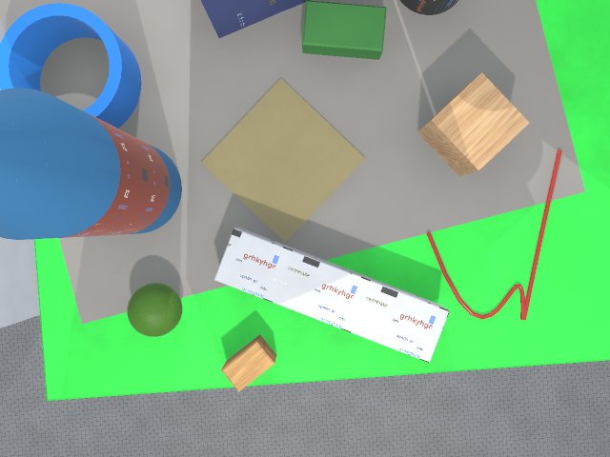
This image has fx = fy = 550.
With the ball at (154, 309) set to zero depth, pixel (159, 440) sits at 746 mm.
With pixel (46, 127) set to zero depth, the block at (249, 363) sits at 178 mm.
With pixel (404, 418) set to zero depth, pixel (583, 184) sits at -703 mm.
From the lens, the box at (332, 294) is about 419 mm away.
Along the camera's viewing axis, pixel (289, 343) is 459 mm out.
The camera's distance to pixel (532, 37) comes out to 455 mm.
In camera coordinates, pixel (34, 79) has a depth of 449 mm.
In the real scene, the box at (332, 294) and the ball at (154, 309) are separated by 136 mm, point to point.
